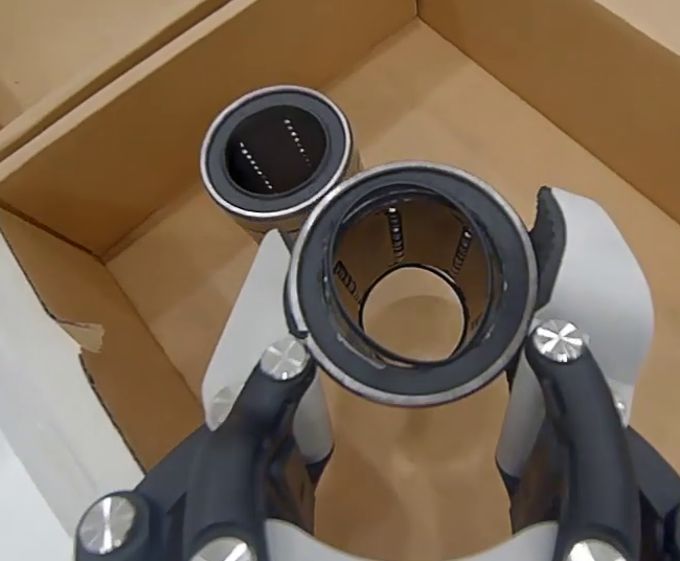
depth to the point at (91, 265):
241 millimeters
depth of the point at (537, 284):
97 millimeters
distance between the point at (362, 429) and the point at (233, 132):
122 millimeters
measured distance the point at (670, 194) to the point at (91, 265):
255 millimeters
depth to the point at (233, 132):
179 millimeters
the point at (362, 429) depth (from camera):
204 millimeters
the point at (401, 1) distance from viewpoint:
244 millimeters
